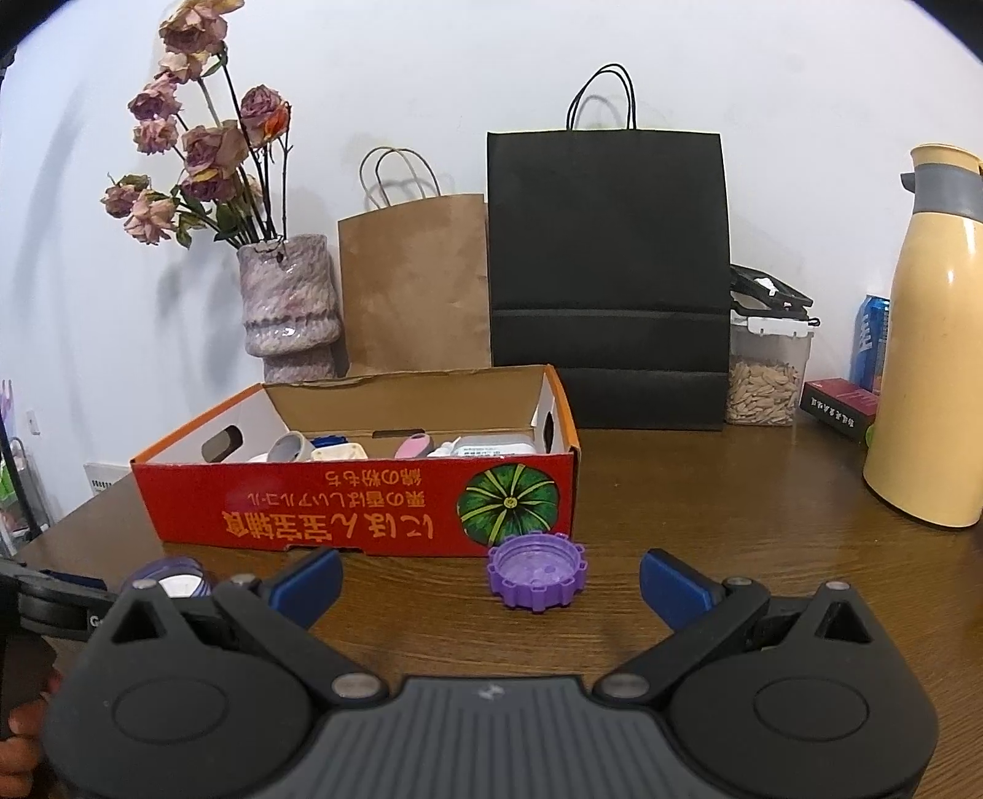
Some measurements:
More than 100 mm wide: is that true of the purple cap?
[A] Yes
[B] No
B
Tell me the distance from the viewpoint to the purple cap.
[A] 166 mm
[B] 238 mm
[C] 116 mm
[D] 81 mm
B
